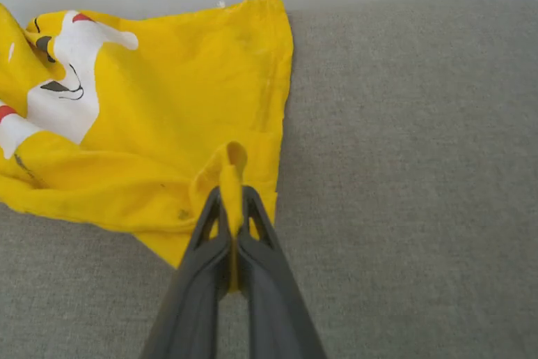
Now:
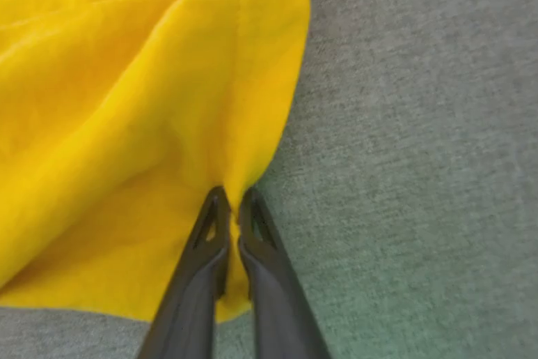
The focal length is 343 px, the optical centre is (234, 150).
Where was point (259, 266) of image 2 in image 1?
on the gripper
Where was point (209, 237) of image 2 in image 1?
on the gripper
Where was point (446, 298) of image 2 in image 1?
out of view
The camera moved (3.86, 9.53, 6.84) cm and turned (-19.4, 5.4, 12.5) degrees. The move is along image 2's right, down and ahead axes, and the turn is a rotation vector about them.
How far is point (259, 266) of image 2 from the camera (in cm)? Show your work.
Same point in image 1: it moves with the camera, so can't triangulate
Estimated depth ≈ 7.0 cm
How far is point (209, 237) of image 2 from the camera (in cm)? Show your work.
Same point in image 1: it moves with the camera, so can't triangulate
Estimated depth ≈ 8.3 cm
